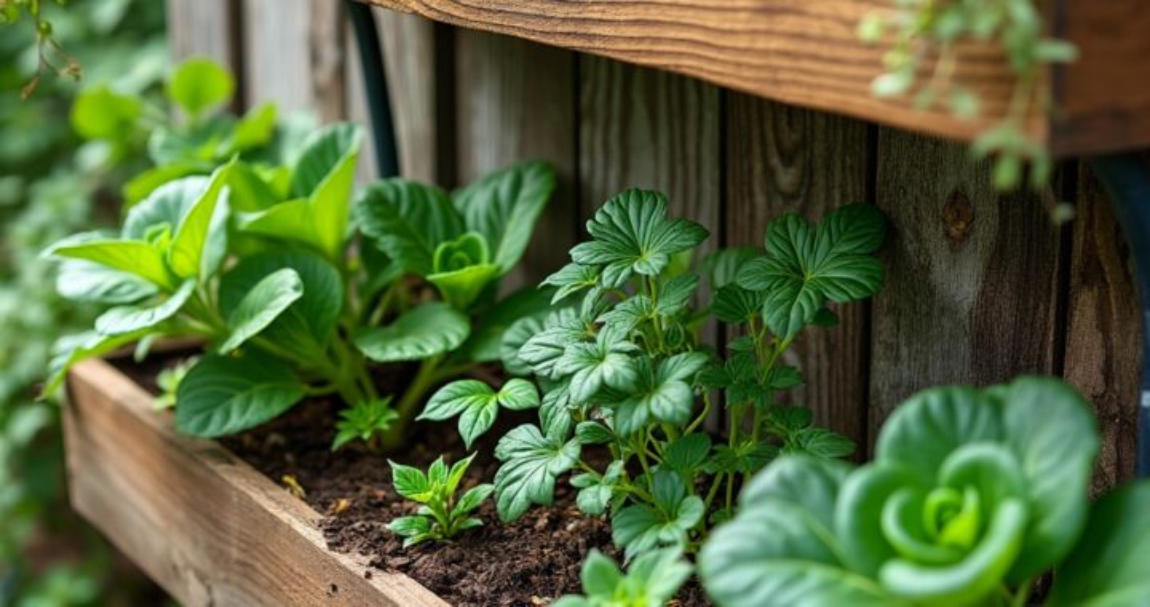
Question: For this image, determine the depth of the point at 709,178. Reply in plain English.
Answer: It's about 1.6 m away.

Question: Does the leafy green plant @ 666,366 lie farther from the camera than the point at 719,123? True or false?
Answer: False

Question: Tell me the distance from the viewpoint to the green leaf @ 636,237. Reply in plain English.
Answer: I'd say 1.4 m.

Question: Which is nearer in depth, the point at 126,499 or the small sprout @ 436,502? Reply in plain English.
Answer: It looks like the small sprout @ 436,502 is nearer.

